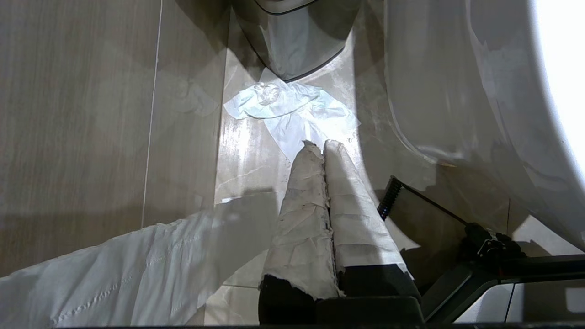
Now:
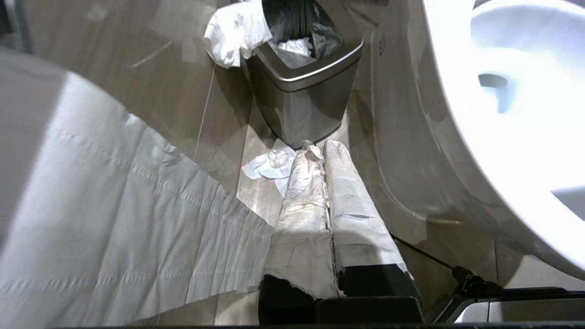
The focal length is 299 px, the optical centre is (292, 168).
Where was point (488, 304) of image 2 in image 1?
[512, 286]
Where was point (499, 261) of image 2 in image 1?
[511, 207]
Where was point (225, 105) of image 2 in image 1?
[190, 29]
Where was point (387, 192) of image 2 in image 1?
[397, 132]
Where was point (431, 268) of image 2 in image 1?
[438, 217]
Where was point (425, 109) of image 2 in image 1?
[482, 49]
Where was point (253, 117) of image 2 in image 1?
[233, 37]
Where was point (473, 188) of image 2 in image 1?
[545, 182]
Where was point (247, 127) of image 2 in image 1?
[227, 51]
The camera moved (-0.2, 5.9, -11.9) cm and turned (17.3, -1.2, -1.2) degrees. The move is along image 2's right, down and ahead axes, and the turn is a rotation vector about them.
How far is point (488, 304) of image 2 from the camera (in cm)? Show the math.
Match in image 1: (512, 286)
Lens distortion: small
Without the rotation = (512, 286) rotated by (-17.3, 1.2, 1.2) degrees = (563, 419)
Parallax in y = 419 - 304 = 115 px
Pixels from centre = 419 - 168 = 251 px
Depth = (focal length * move down - pixels from centre * move ahead) / parallax = (299 * 5.9 - 251 * (-11.9)) / 115 = (1764.1 - (-2986.9)) / 115 = 4751 / 115 = 41.3 cm
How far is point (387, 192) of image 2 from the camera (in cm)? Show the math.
Match in image 1: (397, 132)
Lens distortion: small
Without the rotation = (397, 132) rotated by (-17.3, 1.2, 1.2) degrees = (405, 225)
Parallax in y = 225 - 192 = 33 px
Pixels from centre = 225 - 168 = 57 px
Depth = (focal length * move down - pixels from centre * move ahead) / parallax = (299 * 5.9 - 57 * (-11.9)) / 33 = (1764.1 - (-678.3)) / 33 = 2442.4 / 33 = 74.0 cm
